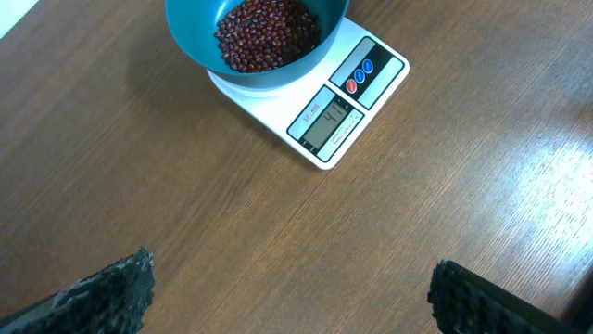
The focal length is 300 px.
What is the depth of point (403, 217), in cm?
30.9
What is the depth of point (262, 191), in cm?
33.2
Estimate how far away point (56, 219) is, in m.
0.355
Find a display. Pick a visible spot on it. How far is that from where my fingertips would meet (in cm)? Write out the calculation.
Where the fingertips would meet: at (294, 274), depth ≈ 9.5 cm
Display: at (334, 114), depth ≈ 32.1 cm
Ahead = object depth − fingertip depth = 32.1 − 9.5 = 22.6 cm
Right of the fingertips ≈ 4.1 cm
Down from the fingertips ≈ -9.0 cm
Distance = √(ahead² + right² + down²) = √(22.6² + 4.1² + (-9.0)²) = 24.7 cm
